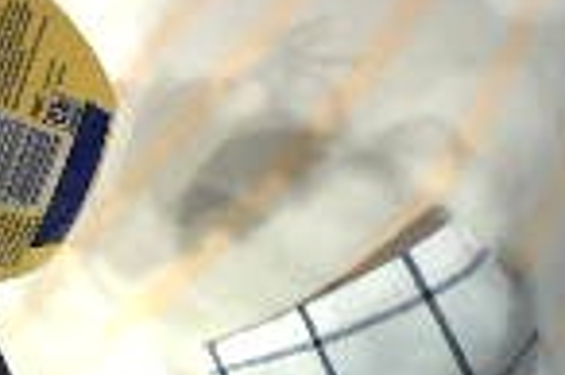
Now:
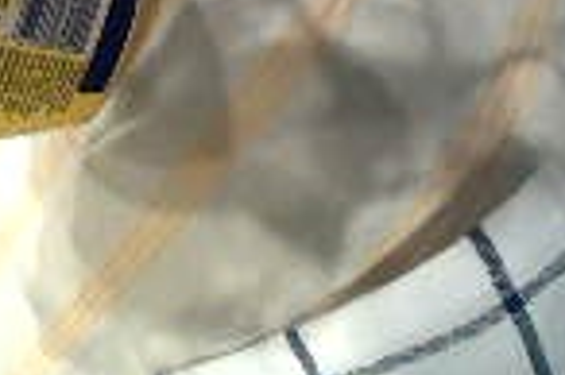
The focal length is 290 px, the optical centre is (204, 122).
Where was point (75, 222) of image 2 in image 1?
[151, 239]
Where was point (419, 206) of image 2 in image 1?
[379, 238]
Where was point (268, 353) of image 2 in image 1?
[287, 322]
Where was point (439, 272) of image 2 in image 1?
[384, 274]
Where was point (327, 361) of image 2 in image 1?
[322, 325]
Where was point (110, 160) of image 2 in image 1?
[181, 197]
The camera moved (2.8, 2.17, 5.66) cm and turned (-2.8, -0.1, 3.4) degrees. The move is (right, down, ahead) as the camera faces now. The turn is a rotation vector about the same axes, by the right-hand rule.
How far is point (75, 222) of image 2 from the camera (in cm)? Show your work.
Same point in image 1: (151, 239)
Lens distortion: too large to triangulate
Estimated depth ≈ 11.7 cm
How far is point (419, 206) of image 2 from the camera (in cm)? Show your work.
Same point in image 1: (379, 238)
Lens distortion: too large to triangulate
Estimated depth ≈ 6.8 cm
